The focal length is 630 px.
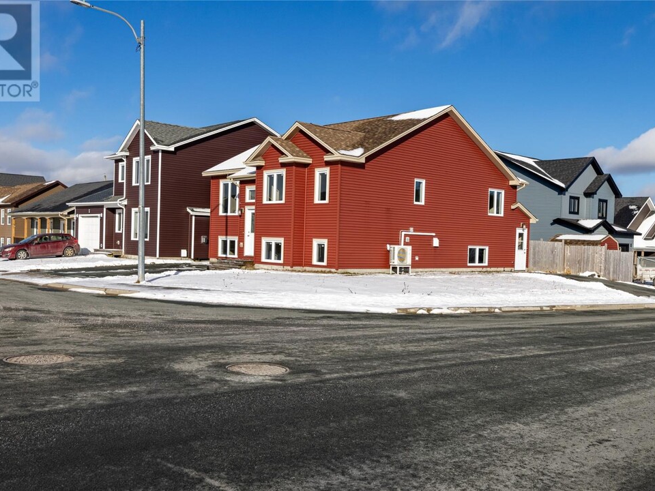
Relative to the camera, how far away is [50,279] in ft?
82.3

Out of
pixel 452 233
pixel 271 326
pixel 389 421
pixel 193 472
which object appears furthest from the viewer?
pixel 452 233

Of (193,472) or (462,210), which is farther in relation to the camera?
(462,210)

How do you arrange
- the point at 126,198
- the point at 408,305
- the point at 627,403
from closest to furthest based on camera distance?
1. the point at 627,403
2. the point at 408,305
3. the point at 126,198

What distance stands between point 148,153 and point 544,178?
32405 millimetres

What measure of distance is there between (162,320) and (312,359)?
5.17 meters

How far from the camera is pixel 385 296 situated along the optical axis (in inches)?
834

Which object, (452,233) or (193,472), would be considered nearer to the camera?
(193,472)

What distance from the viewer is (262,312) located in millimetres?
15855

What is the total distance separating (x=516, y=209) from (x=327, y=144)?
15.2 metres

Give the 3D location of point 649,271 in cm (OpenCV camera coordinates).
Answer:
(1952, 159, 3865)

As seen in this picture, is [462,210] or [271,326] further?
[462,210]

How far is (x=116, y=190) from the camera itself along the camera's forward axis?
45.5 m

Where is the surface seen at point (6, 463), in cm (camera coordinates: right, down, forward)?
(-242, 164, 476)

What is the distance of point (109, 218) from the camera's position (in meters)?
46.3

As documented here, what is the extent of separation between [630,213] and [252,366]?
7115 centimetres

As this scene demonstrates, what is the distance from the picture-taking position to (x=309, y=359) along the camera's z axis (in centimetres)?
936

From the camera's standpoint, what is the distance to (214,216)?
129 feet

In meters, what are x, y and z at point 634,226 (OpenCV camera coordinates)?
(33.32, -2.12, 69.19)

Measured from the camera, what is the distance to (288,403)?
22.2 ft

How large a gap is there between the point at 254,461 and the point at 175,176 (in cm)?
3700

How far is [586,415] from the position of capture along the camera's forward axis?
6763 millimetres

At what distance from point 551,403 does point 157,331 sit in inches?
290
